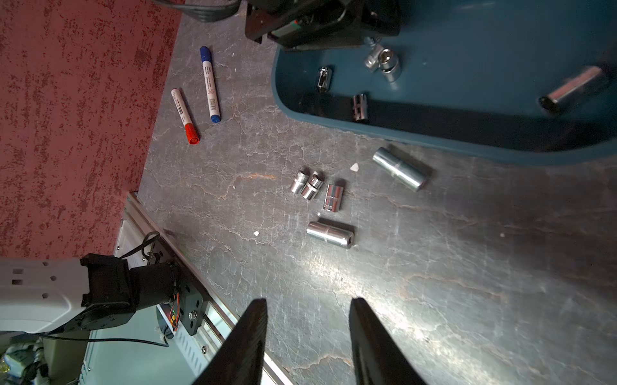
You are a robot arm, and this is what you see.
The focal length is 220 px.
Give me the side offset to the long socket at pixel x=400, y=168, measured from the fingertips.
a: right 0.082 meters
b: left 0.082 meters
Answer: a
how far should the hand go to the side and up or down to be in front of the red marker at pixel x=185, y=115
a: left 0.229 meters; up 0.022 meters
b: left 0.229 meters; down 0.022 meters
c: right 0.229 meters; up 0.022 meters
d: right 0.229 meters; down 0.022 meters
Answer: a
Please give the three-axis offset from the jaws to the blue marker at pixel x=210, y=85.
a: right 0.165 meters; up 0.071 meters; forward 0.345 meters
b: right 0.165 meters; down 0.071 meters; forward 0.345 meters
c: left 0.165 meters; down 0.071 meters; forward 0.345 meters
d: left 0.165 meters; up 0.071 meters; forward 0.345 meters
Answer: d
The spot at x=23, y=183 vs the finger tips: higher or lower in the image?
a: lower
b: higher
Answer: b
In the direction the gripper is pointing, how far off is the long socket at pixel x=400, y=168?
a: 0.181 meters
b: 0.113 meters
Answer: b
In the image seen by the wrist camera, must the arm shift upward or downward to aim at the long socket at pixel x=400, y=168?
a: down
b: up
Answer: b
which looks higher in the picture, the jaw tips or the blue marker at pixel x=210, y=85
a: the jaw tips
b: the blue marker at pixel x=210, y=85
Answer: b
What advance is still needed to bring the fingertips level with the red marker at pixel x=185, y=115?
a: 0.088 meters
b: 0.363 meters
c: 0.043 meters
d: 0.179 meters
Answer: b
